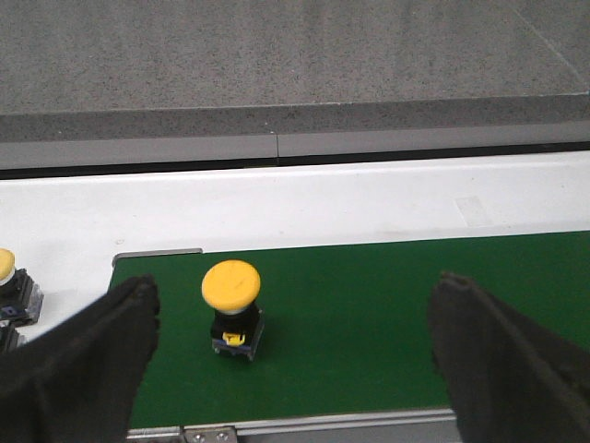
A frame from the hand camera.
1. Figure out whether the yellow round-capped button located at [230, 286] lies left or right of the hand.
left
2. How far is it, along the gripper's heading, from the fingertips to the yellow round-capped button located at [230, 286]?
16.6 centimeters
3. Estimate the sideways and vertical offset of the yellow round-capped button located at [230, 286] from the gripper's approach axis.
4.0 centimeters left, then 8.6 centimeters down
